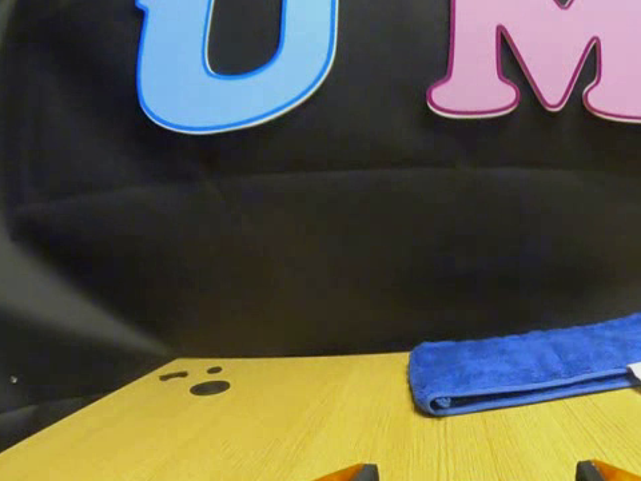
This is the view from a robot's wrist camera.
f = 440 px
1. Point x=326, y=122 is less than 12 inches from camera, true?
no
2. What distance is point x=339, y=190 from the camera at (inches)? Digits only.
20.6
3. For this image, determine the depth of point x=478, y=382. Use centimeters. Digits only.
34.7
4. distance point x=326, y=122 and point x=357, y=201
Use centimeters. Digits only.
11.8
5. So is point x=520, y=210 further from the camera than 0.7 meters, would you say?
no
